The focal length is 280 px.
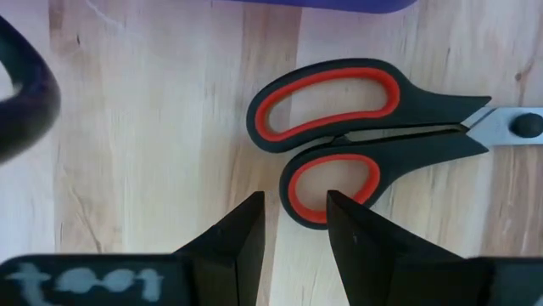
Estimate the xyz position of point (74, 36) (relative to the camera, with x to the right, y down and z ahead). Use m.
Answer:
(-0.103, -0.061, 0.140)

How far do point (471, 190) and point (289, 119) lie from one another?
0.089m

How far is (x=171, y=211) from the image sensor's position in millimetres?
147

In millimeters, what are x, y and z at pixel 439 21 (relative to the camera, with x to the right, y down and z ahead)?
(72, -58, 117)

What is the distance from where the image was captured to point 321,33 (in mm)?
124

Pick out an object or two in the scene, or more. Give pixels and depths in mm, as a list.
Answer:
- red-handled scissors (372, 127): 121 mm

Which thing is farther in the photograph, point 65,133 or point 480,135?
point 65,133

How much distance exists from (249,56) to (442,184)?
10.8 centimetres

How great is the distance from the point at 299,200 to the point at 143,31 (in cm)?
11.3

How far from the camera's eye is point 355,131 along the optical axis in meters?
0.125

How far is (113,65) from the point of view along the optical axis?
140 millimetres

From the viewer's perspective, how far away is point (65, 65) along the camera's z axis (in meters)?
0.143

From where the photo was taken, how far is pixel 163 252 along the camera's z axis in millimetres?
151

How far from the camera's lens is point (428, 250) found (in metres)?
0.062

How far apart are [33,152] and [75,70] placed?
0.055m

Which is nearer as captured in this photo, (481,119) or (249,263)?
(249,263)

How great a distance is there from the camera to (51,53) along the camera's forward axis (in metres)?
0.144

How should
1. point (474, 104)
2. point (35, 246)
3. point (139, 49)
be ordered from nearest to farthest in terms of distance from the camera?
point (474, 104) → point (139, 49) → point (35, 246)
